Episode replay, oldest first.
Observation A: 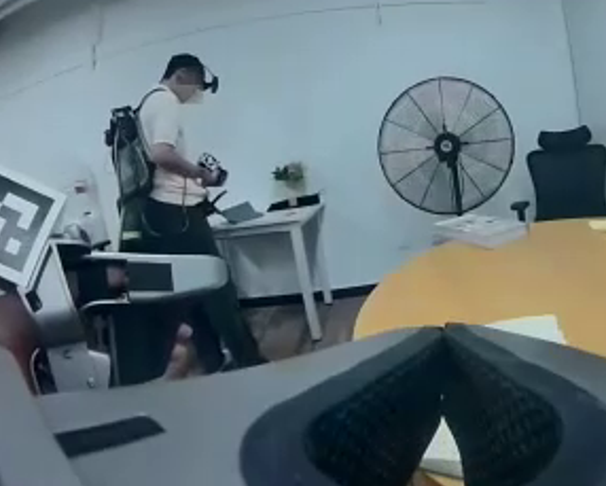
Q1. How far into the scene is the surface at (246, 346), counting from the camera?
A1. 1.82m

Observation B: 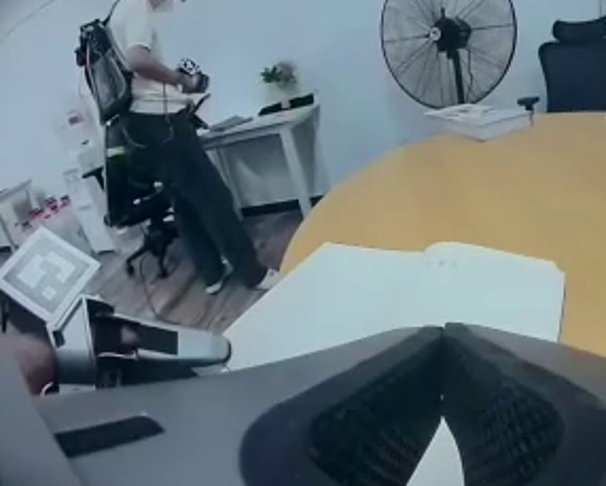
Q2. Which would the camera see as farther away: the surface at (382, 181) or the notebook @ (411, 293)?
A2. the surface at (382, 181)

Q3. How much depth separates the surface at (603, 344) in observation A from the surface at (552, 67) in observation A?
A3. 1.24m

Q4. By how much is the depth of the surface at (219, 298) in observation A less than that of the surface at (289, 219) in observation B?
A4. 0.66m

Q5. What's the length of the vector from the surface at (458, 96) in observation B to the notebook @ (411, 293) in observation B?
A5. 1.50m

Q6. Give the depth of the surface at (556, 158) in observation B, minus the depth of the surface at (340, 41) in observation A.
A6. -1.59m

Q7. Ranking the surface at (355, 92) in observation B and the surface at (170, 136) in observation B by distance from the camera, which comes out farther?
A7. the surface at (355, 92) in observation B

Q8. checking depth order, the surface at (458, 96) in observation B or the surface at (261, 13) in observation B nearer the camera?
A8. the surface at (458, 96) in observation B

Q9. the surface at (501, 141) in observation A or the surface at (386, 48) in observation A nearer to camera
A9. the surface at (501, 141) in observation A

